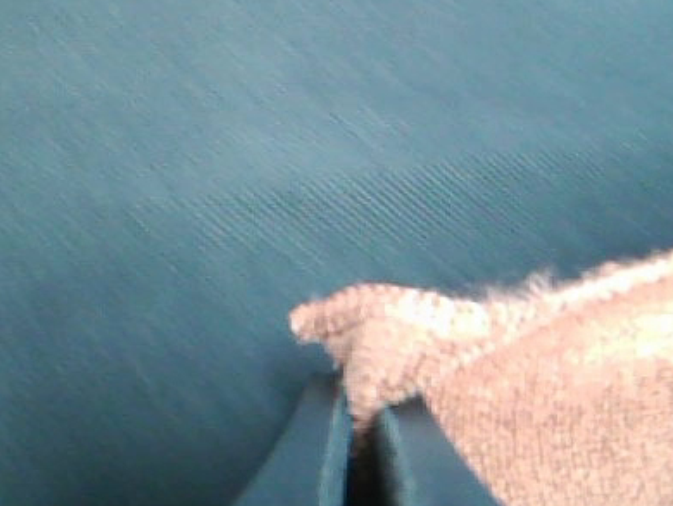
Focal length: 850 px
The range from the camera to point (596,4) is 10.4 inches.
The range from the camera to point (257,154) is 8.2 inches.
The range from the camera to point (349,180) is 8.3 inches.
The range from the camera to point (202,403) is 6.9 inches.
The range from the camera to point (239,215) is 7.8 inches.
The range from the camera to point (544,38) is 9.9 inches.
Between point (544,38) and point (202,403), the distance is 5.9 inches.
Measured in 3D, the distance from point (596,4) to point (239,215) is 5.6 inches.
